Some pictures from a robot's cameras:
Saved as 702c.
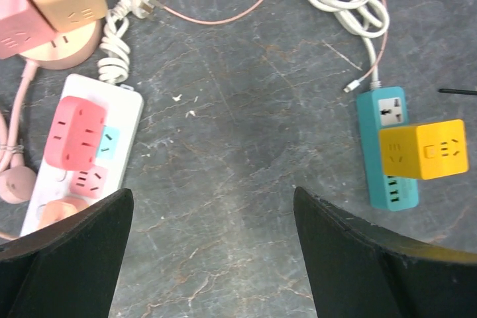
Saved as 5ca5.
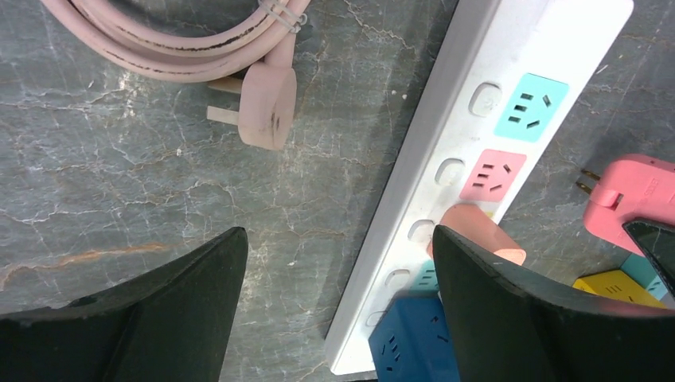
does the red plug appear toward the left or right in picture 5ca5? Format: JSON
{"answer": "right"}
